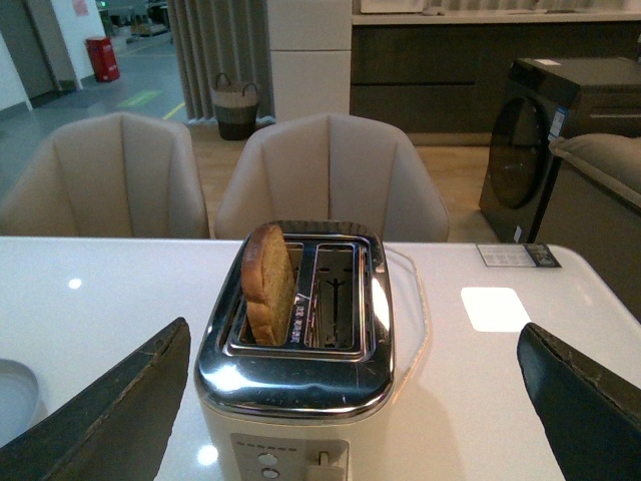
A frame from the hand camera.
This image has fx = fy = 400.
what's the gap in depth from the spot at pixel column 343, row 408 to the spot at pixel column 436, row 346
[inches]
11.3 in
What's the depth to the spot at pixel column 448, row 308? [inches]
24.2 in
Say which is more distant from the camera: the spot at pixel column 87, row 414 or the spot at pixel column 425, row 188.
The spot at pixel column 425, row 188
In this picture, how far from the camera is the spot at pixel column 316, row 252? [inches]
16.4 in
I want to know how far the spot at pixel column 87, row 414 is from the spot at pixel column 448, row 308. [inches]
23.6 in
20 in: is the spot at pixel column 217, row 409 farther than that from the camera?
No
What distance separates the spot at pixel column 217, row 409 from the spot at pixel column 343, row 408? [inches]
3.4 in
